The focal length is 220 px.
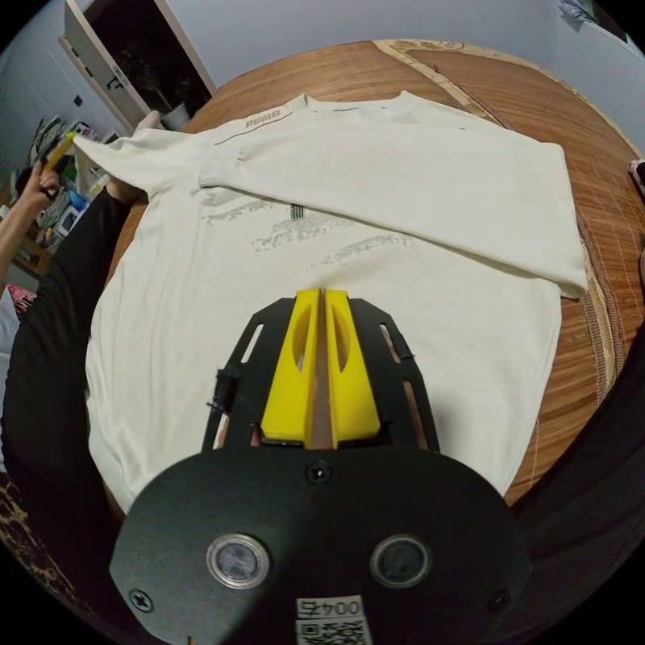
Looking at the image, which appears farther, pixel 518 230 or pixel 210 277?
pixel 210 277

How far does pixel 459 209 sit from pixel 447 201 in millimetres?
17

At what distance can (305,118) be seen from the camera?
0.329 m

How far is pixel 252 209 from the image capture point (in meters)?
0.277

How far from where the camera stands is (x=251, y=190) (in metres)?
0.283

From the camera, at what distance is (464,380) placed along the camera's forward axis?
15.3cm

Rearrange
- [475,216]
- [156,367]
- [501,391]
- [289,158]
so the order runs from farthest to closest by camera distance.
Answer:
[289,158] → [156,367] → [475,216] → [501,391]

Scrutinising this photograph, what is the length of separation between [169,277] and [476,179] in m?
0.427

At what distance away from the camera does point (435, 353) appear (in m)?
0.165

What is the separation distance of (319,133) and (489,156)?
26.9cm

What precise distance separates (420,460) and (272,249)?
0.242 m

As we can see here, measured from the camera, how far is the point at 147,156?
436 millimetres

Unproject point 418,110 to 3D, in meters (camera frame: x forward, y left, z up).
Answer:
(0.255, -0.166, 0.359)

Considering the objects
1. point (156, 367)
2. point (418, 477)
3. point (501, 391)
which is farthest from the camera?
point (156, 367)

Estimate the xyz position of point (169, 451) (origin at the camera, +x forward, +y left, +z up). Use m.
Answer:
(0.199, 0.172, -0.151)

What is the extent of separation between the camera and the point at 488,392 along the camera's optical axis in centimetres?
14.5

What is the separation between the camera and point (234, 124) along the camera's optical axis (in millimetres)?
396

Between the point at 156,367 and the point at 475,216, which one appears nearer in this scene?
the point at 475,216

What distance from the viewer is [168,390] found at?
0.221 metres

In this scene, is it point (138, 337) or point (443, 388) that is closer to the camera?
point (443, 388)

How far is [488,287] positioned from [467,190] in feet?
0.401

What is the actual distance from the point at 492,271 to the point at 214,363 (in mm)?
286

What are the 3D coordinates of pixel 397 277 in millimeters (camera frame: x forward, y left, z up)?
(192, -67, 39)
